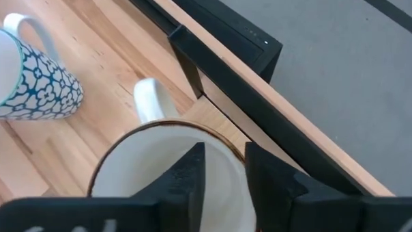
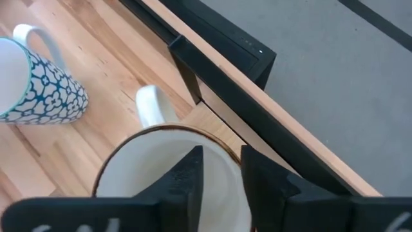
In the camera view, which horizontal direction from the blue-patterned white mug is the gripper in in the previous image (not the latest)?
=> right
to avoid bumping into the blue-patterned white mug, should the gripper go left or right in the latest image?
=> right
